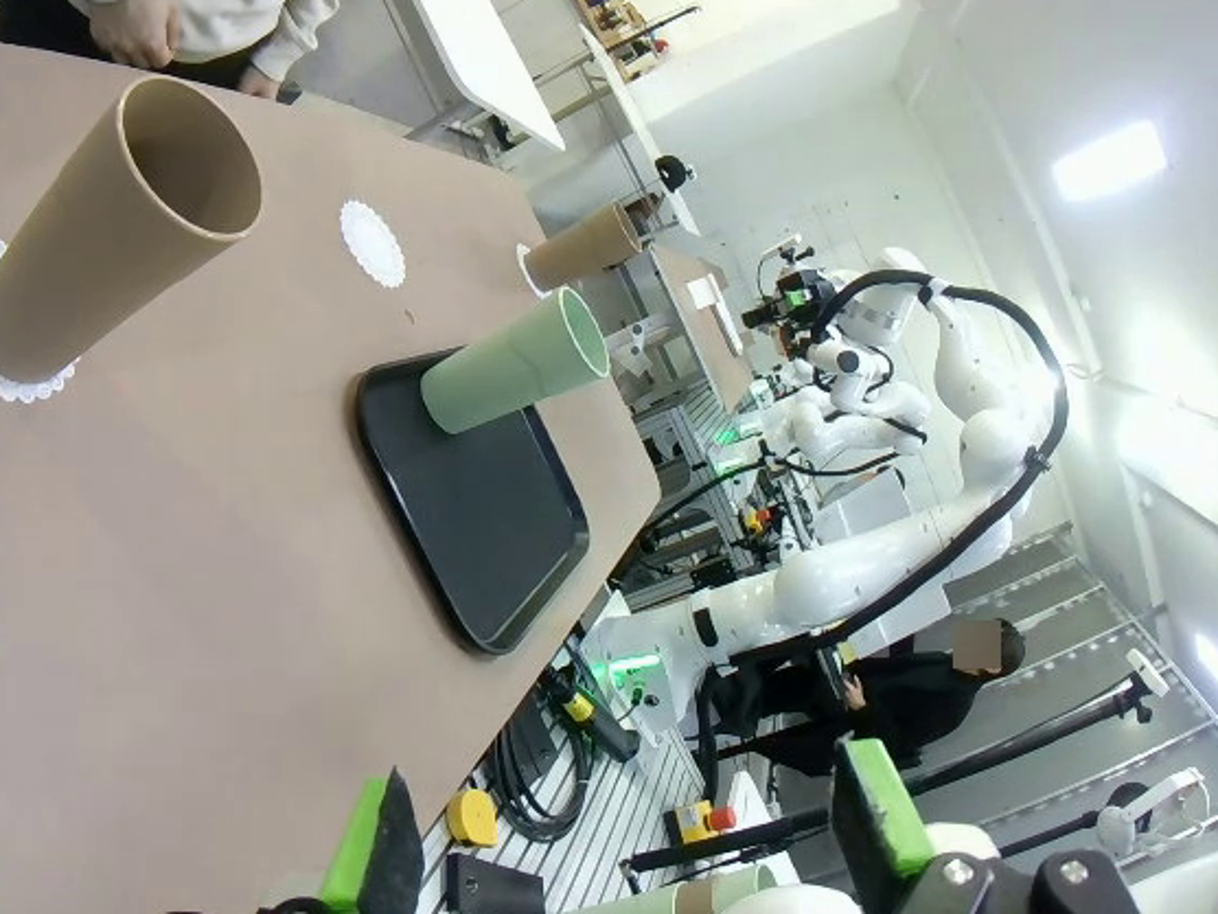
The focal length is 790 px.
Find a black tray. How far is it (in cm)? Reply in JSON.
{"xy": [487, 505], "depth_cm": 74.2}
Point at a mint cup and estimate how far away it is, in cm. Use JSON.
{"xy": [550, 351], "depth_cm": 64.6}
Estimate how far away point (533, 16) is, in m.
3.691
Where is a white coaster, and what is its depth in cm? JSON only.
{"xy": [371, 242], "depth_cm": 72.6}
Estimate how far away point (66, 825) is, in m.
0.270
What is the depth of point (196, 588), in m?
0.399
